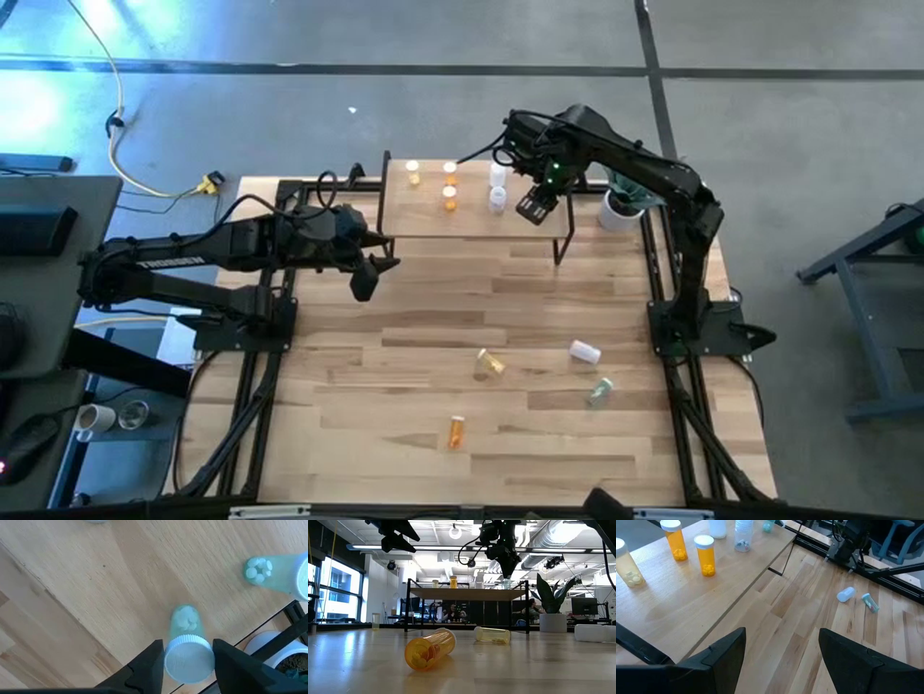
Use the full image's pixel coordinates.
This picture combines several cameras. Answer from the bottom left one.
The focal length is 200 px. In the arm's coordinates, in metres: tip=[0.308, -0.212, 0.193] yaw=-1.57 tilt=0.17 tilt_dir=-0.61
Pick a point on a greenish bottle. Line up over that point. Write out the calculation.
Greenish bottle: at (185, 643)
Going straight down, the gripper lands at: (191, 646)
Gap right in the picture ≈ -0.006 m
Gap up in the picture ≈ 0.007 m
Picture right, in the arm's axes = (cos(yaw), sin(yaw)) = (cos(-1.57), sin(-1.57)) = (0.001, -1.000)
Picture up, in the arm's axes = (-sin(yaw), cos(yaw)) = (1.000, 0.001)
Move = gap right × picture right + gap up × picture up = -0.006 × (0.001, -1.000) + 0.007 × (1.000, 0.001) = (0.007, 0.006) m
New position = tip + move = (0.308, -0.212) + (0.007, 0.006) = (0.315, -0.206) m
Length of the move = √(0.007² + 0.006²) = 0.009 m
Lined up to begin with (within 0.02 m)? 0.009 < 0.02, so yes
